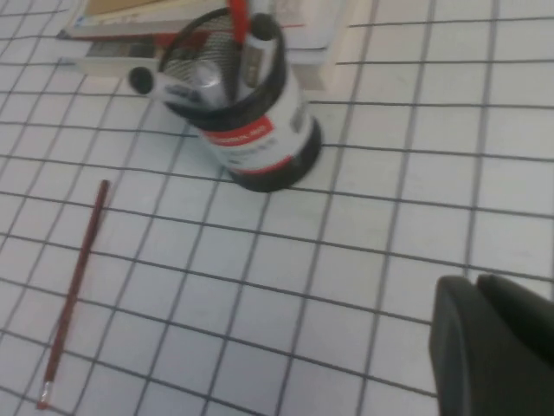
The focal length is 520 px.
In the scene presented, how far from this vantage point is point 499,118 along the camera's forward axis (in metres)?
0.36

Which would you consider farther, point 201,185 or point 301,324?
point 201,185

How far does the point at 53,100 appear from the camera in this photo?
21.18 inches

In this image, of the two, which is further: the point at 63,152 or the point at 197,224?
the point at 63,152

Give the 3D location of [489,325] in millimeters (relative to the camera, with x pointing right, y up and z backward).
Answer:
(36, -18, -87)

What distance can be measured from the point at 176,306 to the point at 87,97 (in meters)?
0.26

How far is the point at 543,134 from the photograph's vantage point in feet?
1.14

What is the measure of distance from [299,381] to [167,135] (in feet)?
0.80

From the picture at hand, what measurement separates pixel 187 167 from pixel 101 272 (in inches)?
4.29

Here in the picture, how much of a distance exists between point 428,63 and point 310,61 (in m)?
0.09

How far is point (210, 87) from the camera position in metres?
0.32

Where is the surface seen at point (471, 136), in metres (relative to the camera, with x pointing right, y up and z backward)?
(0.139, 0.054, -0.364)

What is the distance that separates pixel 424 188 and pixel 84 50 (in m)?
0.34

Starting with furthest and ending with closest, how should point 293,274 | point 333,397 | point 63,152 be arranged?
point 63,152 → point 293,274 → point 333,397

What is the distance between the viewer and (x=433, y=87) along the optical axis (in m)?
0.39

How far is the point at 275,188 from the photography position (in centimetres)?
39.5

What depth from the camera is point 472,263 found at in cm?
32.5

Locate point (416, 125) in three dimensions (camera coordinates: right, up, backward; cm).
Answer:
(10.7, 6.5, -38.4)

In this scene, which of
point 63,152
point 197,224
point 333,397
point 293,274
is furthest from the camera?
point 63,152

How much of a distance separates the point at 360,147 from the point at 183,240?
15.3 centimetres

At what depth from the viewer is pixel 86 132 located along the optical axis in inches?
19.65

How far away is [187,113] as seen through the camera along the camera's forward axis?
0.33 meters

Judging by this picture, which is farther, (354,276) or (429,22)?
(429,22)
